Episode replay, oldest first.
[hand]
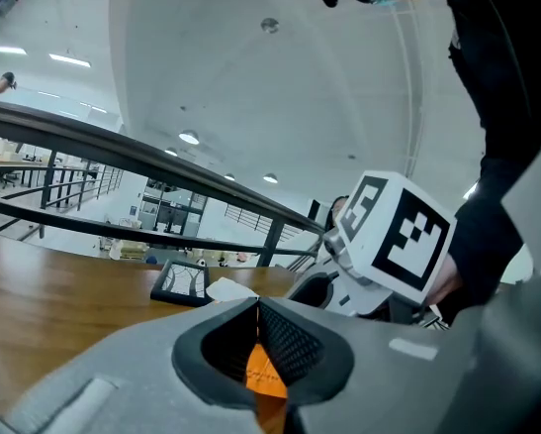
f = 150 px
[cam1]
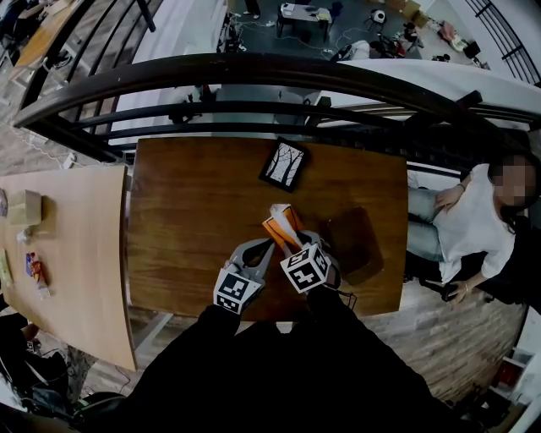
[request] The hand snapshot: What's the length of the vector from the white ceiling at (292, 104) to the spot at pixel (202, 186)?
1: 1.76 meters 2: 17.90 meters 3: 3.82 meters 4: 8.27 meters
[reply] 3: 3.82 meters
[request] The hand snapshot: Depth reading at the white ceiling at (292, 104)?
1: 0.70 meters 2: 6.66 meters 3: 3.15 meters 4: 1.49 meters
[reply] 3: 3.15 meters
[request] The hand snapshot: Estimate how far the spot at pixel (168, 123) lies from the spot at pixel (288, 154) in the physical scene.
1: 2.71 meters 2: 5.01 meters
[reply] 2: 5.01 meters
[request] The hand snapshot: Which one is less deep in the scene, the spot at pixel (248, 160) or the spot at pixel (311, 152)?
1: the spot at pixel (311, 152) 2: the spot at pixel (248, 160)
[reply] 1: the spot at pixel (311, 152)
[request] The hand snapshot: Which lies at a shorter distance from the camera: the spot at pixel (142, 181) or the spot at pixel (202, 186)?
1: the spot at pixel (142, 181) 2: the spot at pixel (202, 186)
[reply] 2: the spot at pixel (202, 186)
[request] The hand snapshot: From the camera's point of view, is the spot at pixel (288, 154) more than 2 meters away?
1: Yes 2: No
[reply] 1: Yes
